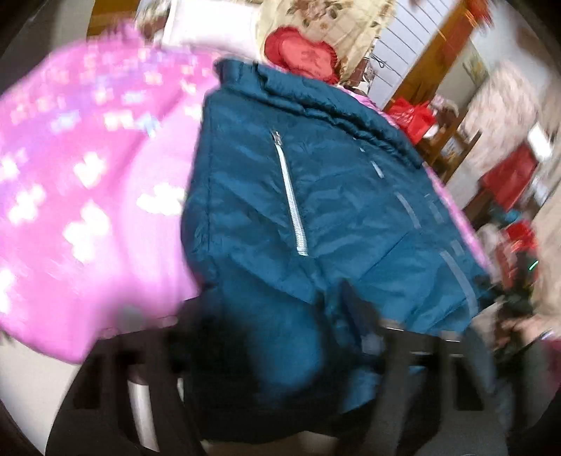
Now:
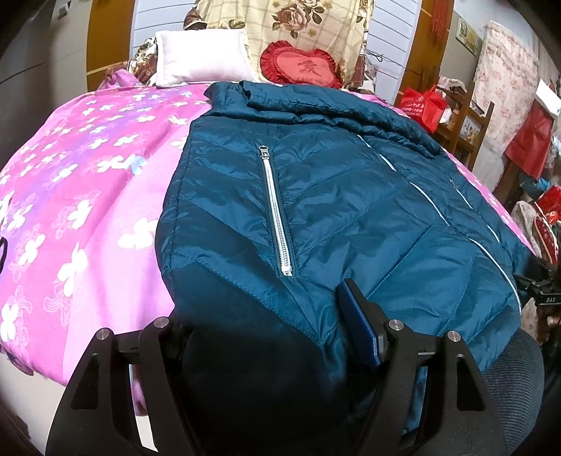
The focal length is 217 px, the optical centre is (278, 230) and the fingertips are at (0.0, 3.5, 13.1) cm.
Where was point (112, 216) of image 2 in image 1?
[129, 177]
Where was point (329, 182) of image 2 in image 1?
[334, 180]
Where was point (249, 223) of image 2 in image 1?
[269, 206]
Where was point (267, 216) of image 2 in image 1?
[284, 201]
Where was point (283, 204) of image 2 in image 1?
[296, 192]
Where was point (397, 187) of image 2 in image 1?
[385, 194]
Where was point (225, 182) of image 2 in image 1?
[247, 163]
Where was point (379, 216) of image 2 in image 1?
[372, 217]
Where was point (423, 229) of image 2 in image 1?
[403, 234]
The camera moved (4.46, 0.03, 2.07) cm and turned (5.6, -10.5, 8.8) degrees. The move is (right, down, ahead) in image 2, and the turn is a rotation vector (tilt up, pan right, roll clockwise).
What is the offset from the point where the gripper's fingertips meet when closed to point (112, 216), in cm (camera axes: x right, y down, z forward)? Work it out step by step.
Same point in image 1: (129, 177)
Lens distortion: too large to triangulate
Depth by eye ≈ 14.8 cm
Right of the camera ≈ -14.4 cm
Down from the camera ≈ -1.2 cm
Offset = (right, down, depth) - fingertips = (-14.4, -1.2, 14.8) - (0.0, 3.5, 13.1) = (-14.4, -4.7, 1.7) cm
Is that point where the fingertips would close? no
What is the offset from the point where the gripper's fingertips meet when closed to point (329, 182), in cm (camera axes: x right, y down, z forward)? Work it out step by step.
Same point in image 1: (334, 180)
Lens distortion: small
Without the rotation = (334, 180) rotated by (-5.6, 10.5, -8.8) degrees = (370, 188)
Shift in x = 370 - 329 = 41 px
Pixels from centre = 370 - 278 = 92 px
Depth = (focal length × move right - pixels from centre × move ahead) / shift = (217 × 4.46 - 92 × 2.07) / 41 = (967.82 - 190.44) / 41 = 777.38 / 41 = 19.0 cm
Right of the camera ≈ 4.7 cm
Down from the camera ≈ -4.3 cm
Offset = (right, down, depth) - fingertips = (4.7, -4.3, 19.0) - (0.0, 3.5, 13.1) = (4.7, -7.8, 5.9) cm
Is that point where the fingertips would close? no
